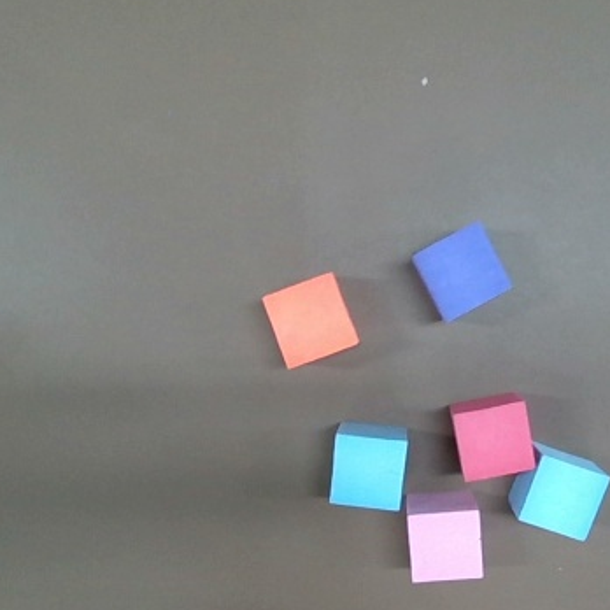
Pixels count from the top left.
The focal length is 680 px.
If the photo were rotated 90 degrees clockwise, would the red block at pixel <491, 425> appear below or above the light blue block at pixel <370, 451>?
A. below
B. above
Answer: A
Which way, right or left in the image, would the red block at pixel <491, 425> be shoved if the light blue block at pixel <370, 451> were pushed straight into it?
A. left
B. right
Answer: B
Would the purple block at pixel <446, 524> appear on the left or right if this photo were shown unmirrored?
A. left
B. right
Answer: B
Suppose the purple block at pixel <446, 524> gets nudged to the left in the picture; would it end up more centred?
A. yes
B. no
Answer: A
Using top-left origin pixel coordinates, which of the red block at pixel <491, 425> or the purple block at pixel <446, 524> has the maximum vertical coordinate?
A. the red block
B. the purple block
Answer: B
